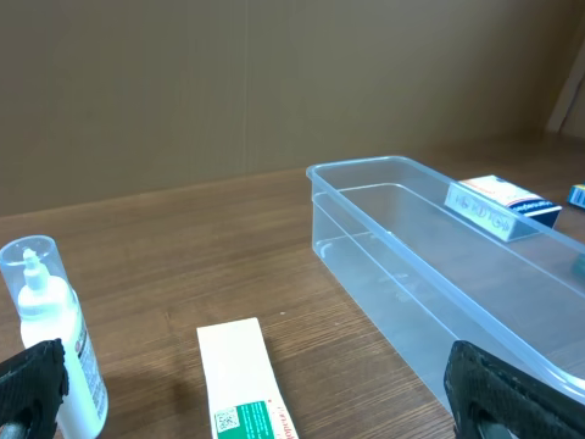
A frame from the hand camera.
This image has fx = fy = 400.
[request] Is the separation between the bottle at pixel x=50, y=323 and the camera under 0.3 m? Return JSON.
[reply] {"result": true}
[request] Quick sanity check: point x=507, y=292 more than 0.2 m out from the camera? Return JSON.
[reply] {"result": true}
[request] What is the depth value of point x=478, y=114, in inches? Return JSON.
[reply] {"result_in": 33.9}
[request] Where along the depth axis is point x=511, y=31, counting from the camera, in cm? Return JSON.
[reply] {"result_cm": 79.4}
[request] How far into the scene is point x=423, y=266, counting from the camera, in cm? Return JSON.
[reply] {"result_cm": 28.0}
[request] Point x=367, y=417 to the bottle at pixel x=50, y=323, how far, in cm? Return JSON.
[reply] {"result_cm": 21.6}
